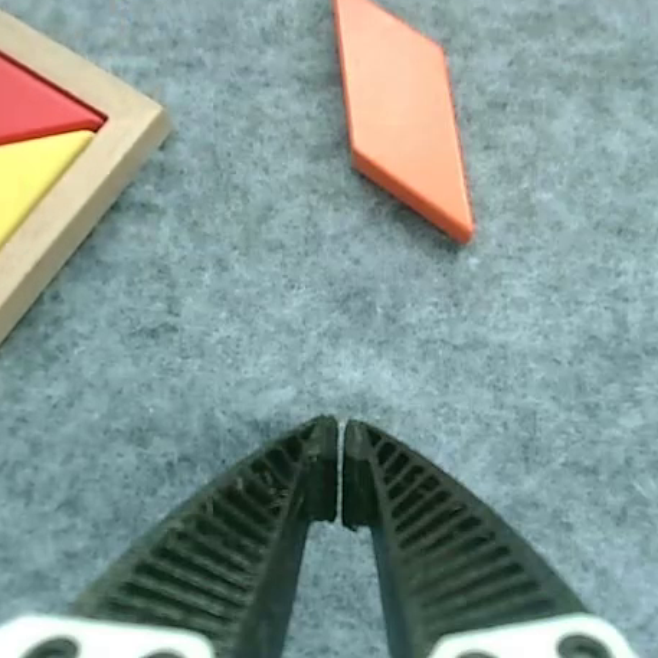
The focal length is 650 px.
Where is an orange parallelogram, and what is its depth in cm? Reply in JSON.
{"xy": [402, 104], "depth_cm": 15.5}
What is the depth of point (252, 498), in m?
0.10
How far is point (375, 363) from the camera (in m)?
0.15
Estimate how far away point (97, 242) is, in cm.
15.7
